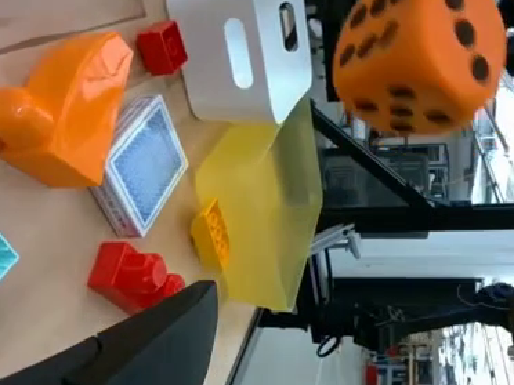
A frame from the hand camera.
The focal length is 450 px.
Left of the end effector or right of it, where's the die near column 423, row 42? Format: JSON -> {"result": "right"}
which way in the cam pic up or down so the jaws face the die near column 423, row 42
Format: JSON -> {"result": "up"}
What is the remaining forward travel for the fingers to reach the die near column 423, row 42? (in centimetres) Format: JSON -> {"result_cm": 15.6}
